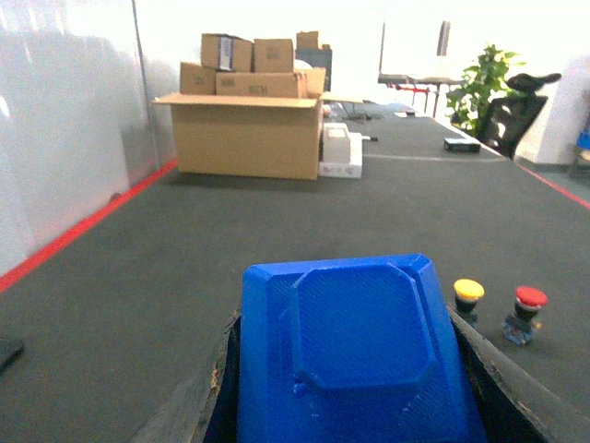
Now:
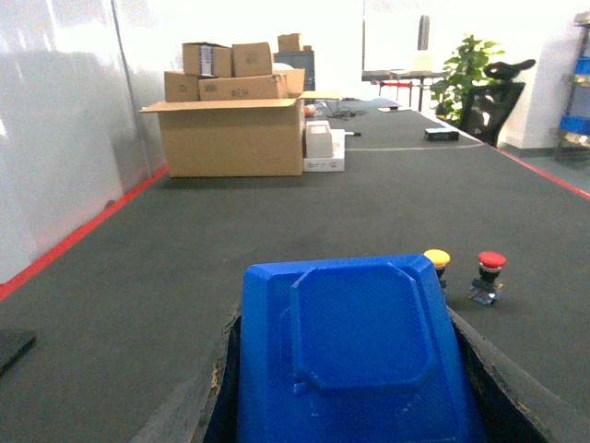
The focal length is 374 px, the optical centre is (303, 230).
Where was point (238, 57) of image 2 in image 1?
[259, 52]
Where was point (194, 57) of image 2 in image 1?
[214, 49]
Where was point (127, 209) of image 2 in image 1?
[133, 204]
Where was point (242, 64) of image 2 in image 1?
[263, 59]
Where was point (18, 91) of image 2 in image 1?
[26, 73]
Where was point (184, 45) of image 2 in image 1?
[204, 36]
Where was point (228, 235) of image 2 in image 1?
[237, 241]
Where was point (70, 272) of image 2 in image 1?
[67, 271]
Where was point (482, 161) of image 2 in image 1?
[506, 178]
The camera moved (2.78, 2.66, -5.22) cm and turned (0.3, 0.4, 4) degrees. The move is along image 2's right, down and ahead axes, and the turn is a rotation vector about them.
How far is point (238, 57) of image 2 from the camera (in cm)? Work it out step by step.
Same point in image 1: (259, 52)
Lens distortion: small
Without the rotation = (259, 52) rotated by (-0.3, -0.4, -4) degrees = (244, 58)
Shift in x = 244 - 238 = 6 px, too small to triangulate
Depth by eye ≈ 117.1 cm
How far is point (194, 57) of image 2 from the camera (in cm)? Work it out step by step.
Same point in image 1: (214, 49)
Lens distortion: small
Without the rotation = (214, 49) rotated by (-0.3, -0.4, -4) degrees = (199, 58)
Shift in x = 199 - 194 = 5 px, too small to triangulate
Depth by eye ≈ 113.6 cm
